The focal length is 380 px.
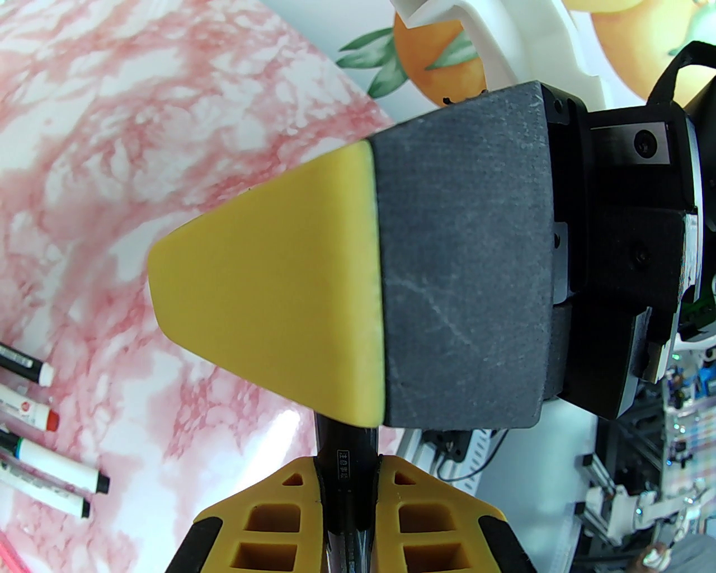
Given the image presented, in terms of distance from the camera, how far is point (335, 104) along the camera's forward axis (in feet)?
1.45

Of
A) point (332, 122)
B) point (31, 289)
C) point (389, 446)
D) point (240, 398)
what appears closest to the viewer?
point (31, 289)

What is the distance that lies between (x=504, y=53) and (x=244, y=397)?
0.26 m

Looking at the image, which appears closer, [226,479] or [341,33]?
[226,479]

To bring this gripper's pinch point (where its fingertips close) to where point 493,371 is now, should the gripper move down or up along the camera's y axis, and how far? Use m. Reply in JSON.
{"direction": "up", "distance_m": 0.034}

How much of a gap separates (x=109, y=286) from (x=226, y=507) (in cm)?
21.3

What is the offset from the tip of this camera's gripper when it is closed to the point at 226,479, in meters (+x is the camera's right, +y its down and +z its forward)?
(-0.079, 0.088, 0.138)

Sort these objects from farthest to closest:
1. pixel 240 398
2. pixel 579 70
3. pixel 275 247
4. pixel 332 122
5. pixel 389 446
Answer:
pixel 332 122 → pixel 389 446 → pixel 240 398 → pixel 579 70 → pixel 275 247

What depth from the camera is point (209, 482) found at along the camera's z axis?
0.726 ft

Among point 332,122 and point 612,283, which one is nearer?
point 612,283

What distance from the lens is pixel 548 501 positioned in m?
0.48

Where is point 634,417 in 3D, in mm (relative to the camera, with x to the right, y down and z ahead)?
(2423, 1092, 2293)

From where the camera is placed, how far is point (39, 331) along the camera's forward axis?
17.9cm

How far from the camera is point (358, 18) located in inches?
17.62

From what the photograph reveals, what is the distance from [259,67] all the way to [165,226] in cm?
24.7

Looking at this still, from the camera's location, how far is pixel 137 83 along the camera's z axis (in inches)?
10.77

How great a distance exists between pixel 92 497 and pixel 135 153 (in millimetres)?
261

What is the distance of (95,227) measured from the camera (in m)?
0.22

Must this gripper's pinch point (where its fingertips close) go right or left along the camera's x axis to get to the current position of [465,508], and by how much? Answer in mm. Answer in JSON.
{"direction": "right", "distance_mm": 30}

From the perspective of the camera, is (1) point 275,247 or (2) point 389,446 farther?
(2) point 389,446

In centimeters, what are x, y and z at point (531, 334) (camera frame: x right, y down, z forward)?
(2.8, 0.7, 5.2)

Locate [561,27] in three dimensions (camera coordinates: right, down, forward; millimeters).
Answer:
(60, -73, 71)

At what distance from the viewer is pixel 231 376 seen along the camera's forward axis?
10.23 inches

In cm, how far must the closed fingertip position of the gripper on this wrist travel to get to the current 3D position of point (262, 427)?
18.8

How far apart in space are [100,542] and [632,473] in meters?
3.70

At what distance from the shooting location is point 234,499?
6.9 cm

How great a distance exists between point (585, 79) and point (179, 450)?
0.28 metres
